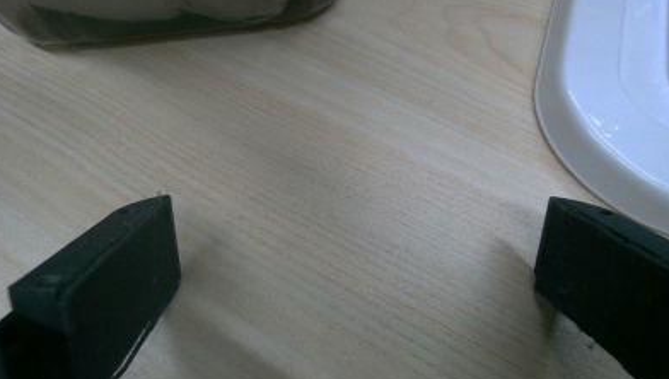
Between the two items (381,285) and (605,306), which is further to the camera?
(381,285)

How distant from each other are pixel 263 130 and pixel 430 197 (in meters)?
0.055

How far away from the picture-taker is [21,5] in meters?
0.110

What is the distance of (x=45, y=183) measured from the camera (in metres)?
0.107

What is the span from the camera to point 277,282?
9.7 cm

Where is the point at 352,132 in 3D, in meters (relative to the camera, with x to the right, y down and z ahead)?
(0.006, -0.018, 0.118)

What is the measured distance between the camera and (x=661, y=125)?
107 millimetres

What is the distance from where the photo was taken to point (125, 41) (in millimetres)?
133

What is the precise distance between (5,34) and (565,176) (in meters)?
0.201

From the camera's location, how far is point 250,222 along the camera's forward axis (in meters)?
0.104

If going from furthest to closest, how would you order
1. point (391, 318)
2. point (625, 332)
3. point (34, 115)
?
point (34, 115)
point (391, 318)
point (625, 332)

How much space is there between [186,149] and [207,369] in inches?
2.49

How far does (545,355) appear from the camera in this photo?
0.299ft

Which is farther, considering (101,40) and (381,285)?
(101,40)

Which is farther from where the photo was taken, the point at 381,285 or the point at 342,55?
the point at 342,55

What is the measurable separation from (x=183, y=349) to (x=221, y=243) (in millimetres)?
27

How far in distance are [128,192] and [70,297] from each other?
6.4 centimetres

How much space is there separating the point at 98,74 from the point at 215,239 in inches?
3.08

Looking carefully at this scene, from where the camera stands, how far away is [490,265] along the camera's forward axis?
101mm

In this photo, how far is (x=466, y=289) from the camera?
0.098 metres

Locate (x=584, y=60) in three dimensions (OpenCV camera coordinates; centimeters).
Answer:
(7.8, -4.0, 11.7)

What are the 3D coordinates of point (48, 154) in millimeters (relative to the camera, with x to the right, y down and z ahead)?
(-89, -11, 112)

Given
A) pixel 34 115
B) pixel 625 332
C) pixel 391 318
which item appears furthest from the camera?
pixel 34 115
